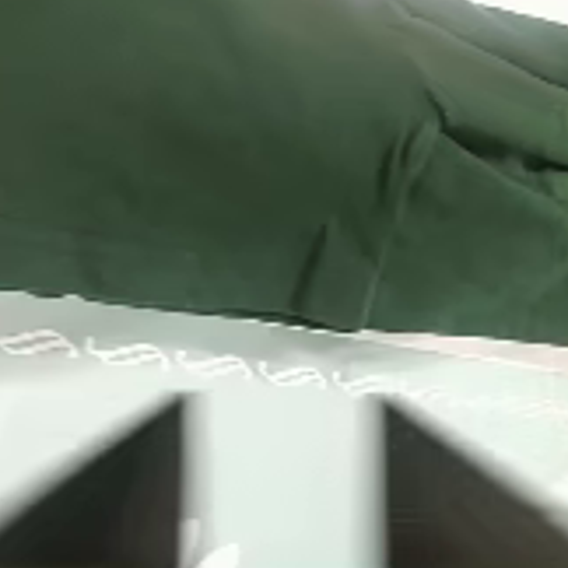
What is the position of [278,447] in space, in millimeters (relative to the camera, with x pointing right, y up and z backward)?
(-2, -65, -333)

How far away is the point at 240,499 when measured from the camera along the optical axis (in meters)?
0.32

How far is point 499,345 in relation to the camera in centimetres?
39.3

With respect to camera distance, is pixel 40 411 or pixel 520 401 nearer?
pixel 40 411

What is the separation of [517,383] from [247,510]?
14.9cm

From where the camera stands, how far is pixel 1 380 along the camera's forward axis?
0.923 feet

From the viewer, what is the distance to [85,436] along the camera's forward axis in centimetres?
29.5

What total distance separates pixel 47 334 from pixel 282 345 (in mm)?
93

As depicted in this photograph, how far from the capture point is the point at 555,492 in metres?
0.41

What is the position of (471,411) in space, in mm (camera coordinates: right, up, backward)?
(86, -59, -383)

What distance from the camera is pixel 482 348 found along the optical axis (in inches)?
15.24

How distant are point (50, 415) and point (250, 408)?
77mm

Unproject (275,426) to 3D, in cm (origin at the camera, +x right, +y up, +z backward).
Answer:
(-0.3, -5.6, -33.2)

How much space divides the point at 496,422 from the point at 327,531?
0.10 m

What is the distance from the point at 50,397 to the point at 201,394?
0.06 m

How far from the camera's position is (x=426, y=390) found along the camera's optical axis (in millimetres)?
370

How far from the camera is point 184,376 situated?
1.029ft

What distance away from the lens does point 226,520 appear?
1.051ft

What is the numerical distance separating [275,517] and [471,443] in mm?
105
